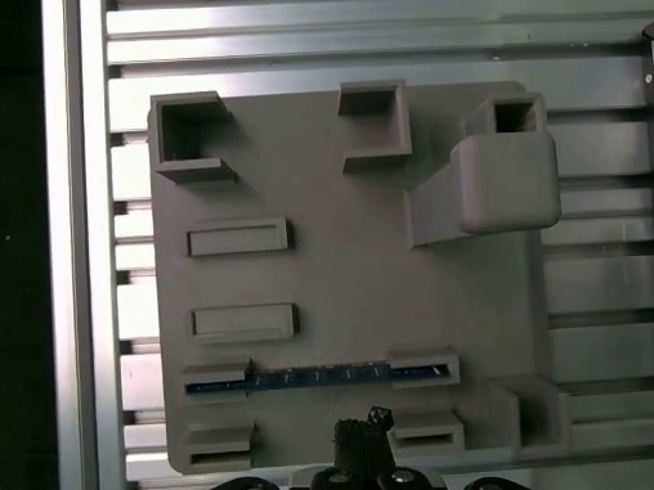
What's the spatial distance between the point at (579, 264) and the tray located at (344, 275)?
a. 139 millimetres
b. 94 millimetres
a.
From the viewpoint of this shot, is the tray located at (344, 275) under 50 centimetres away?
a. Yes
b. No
a.
